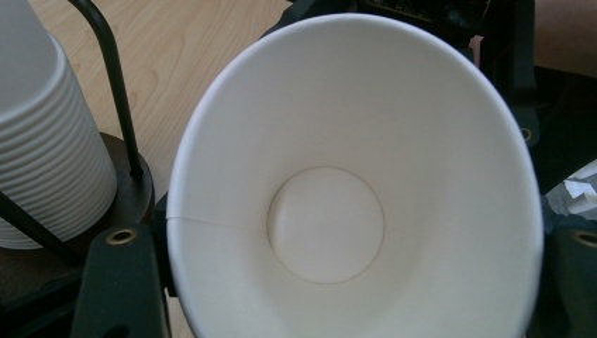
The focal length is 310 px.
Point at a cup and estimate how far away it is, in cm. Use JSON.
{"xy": [324, 226], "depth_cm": 13.0}
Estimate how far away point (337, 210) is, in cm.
13.1
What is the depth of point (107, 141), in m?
0.221
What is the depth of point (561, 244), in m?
0.061
